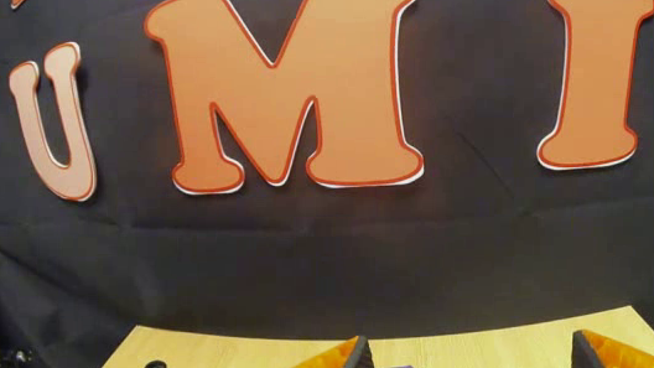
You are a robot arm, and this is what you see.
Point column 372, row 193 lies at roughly 51.6 cm from the camera.
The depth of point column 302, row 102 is 46.2 cm.
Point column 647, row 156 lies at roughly 42.6 cm from the camera.
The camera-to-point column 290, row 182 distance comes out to 52.2 cm.
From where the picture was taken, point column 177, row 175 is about 54.1 cm away.
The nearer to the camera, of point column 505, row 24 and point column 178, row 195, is point column 505, row 24.
